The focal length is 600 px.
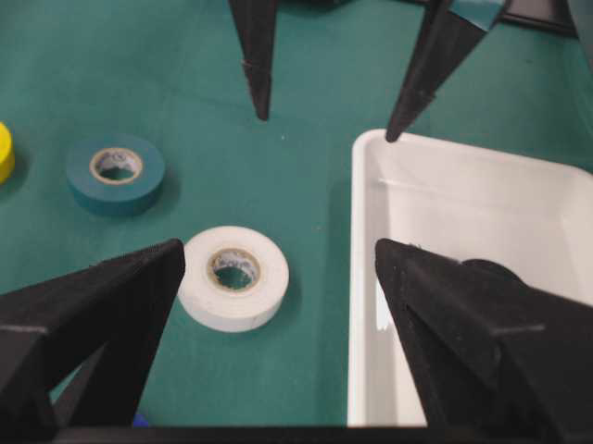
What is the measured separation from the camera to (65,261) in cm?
40.1

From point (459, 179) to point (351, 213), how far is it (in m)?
0.129

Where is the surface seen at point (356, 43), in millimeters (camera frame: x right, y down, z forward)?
(67, -199, 638)

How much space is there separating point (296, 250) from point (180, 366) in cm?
12.5

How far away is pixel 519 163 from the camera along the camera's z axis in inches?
19.76

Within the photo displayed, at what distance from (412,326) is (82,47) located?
50.0 centimetres

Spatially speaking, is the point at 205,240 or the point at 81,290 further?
the point at 205,240

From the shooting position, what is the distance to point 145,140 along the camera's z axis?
0.486 m

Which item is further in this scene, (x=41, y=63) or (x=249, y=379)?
(x=41, y=63)

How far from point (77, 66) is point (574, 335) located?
521 millimetres

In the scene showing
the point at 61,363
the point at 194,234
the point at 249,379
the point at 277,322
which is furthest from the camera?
the point at 194,234

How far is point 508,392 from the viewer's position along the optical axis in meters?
0.084

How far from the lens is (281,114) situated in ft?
1.770

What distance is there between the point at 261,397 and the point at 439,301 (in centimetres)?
27.6

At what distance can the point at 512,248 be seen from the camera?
1.615ft

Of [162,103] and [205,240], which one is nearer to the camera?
[205,240]

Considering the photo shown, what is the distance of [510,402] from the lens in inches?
3.28

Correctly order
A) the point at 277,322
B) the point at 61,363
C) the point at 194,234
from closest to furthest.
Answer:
the point at 61,363, the point at 277,322, the point at 194,234

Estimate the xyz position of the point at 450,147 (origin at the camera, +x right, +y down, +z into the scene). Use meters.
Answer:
(0.130, -0.068, 0.495)

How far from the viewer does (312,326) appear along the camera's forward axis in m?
0.407

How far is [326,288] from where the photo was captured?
1.407 ft

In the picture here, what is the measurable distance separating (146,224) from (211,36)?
0.247 m

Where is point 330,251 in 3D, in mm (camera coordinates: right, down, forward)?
(28, 16, 451)
